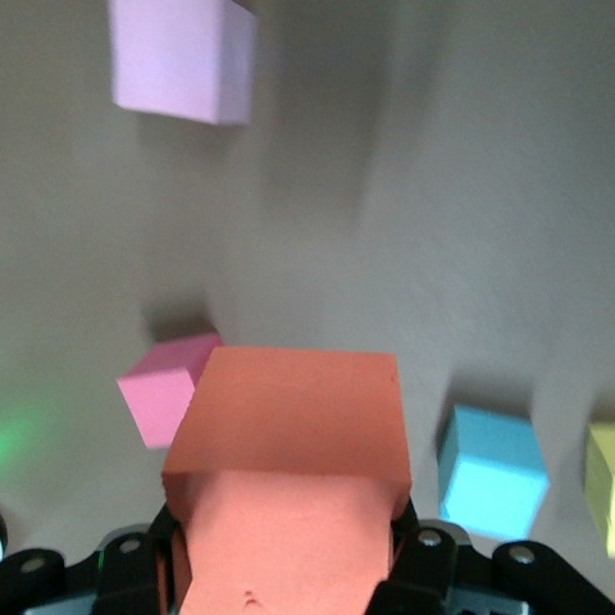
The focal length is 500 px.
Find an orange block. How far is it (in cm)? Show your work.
Pixel: (287, 474)
Opposite edges: (164, 481), (410, 481)
Size in pixels = 410 - 164 = 246 px
Physical size ~ 5.9 cm
Depth = focal length * physical size / size in pixels = 500 * 5.9 / 246 = 12.0 cm
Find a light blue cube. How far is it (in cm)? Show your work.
Pixel: (495, 483)
Opposite edges: (478, 533), (507, 416)
Size in pixels = sqrt((507 - 478)**2 + (533 - 416)**2) = 121 px
Physical size ~ 8.4 cm
Depth = focal length * physical size / size in pixels = 500 * 8.4 / 121 = 34.7 cm
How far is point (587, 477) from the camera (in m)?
0.372
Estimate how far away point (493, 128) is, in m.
0.303
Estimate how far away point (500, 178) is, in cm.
31.3
